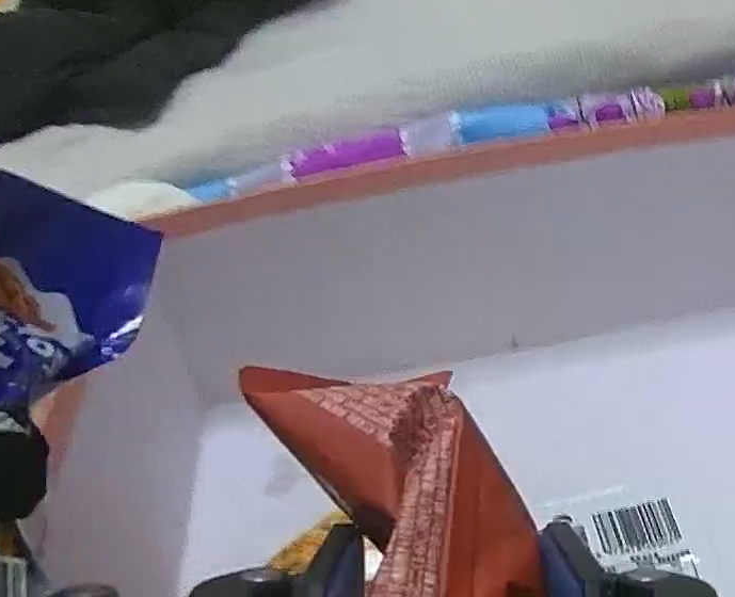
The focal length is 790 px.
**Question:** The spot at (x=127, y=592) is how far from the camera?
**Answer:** 27.7 cm

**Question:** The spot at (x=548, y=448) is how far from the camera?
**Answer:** 34.5 cm

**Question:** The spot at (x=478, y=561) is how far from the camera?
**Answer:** 11.8 cm

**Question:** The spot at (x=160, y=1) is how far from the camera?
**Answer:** 83.0 cm

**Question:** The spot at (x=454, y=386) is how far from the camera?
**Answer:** 39.3 cm

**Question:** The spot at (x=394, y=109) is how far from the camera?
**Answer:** 57.6 cm

